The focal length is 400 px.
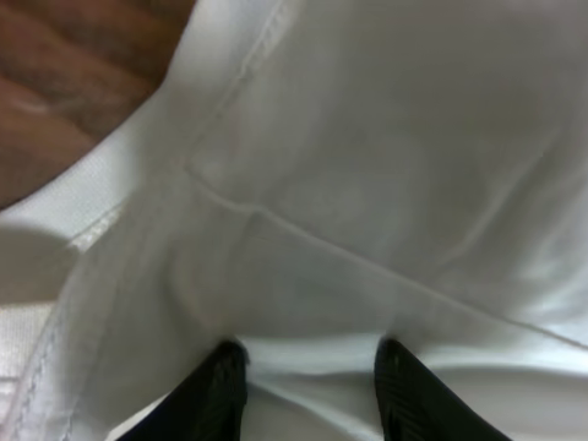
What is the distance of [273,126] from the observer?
0.08m

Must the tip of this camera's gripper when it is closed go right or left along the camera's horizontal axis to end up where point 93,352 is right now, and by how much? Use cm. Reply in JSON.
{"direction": "left", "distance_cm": 4.7}

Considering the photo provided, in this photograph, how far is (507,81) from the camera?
0.07 m

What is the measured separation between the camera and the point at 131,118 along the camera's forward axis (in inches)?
3.05

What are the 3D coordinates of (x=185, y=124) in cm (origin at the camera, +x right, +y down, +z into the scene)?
(-2.1, -1.9, 7.8)

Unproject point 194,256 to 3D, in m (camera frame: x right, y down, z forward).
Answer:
(-0.021, 0.008, 0.085)

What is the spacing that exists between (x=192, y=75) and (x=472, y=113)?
0.179 feet

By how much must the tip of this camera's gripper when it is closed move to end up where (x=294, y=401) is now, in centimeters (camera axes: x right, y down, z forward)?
(-0.3, 1.1, 0.3)

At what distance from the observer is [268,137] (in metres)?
0.08

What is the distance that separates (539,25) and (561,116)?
0.72 inches

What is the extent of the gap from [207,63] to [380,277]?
0.183ft

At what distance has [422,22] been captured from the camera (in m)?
0.07

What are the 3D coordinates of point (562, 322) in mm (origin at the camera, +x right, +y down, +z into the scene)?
(63, 24, 89)

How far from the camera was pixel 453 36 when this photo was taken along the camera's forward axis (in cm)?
7.3

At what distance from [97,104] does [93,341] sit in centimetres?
5.0

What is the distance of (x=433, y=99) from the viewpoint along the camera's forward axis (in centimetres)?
7.7

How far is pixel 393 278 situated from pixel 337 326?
0.02m

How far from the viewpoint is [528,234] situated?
0.273 feet

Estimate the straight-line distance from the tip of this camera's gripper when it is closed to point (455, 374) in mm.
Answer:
37

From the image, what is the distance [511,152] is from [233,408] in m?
0.08

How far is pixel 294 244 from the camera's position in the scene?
0.09 meters
